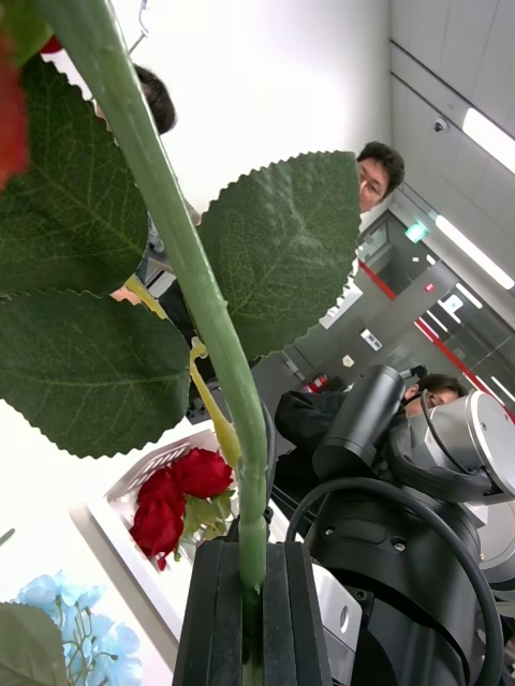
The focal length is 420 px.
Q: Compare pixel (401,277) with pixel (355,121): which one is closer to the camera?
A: Pixel (355,121).
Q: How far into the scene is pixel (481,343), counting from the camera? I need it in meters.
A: About 5.19 m.
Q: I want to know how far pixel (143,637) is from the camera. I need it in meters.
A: About 0.50 m.
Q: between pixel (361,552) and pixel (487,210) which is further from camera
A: Pixel (487,210).
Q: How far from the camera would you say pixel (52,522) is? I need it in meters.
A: About 0.52 m.
